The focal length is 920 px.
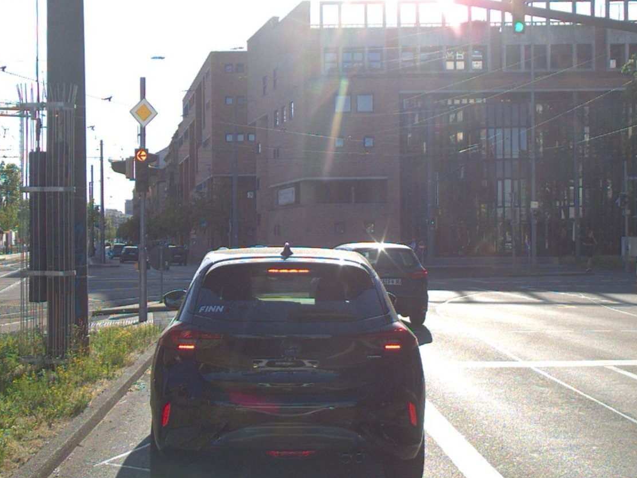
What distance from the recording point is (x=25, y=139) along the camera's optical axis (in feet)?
34.1

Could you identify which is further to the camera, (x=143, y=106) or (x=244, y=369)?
(x=143, y=106)

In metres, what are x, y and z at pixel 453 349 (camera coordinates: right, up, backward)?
(1.95, -1.51, -13.36)

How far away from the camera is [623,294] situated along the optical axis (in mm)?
27416

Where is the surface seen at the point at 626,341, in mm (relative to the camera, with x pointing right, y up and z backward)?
(4839, -1533, -14598)

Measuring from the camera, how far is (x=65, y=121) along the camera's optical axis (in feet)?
34.4

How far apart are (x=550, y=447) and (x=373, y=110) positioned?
68873 millimetres

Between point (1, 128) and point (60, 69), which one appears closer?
point (60, 69)

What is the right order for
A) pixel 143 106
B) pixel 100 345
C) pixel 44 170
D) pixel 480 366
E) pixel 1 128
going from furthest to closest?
pixel 1 128 → pixel 143 106 → pixel 100 345 → pixel 480 366 → pixel 44 170

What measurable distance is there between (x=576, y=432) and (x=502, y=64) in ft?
230

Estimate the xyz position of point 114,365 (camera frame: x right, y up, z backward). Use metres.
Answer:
(-2.24, -1.32, -10.07)

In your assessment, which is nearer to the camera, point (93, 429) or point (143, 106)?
point (93, 429)

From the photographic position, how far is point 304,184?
76.3 meters

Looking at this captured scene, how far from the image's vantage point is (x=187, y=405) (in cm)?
528

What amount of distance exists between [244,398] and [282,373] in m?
0.28

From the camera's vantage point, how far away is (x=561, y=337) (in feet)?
49.1

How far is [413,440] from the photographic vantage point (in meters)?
5.40

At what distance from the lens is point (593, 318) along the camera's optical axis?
1910 centimetres

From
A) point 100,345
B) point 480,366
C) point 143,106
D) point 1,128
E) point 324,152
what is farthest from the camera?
point 324,152

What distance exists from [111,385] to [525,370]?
4.95 meters

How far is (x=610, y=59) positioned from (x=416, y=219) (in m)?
20.1

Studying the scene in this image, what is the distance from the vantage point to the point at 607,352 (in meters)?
13.0

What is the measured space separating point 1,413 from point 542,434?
4.29m
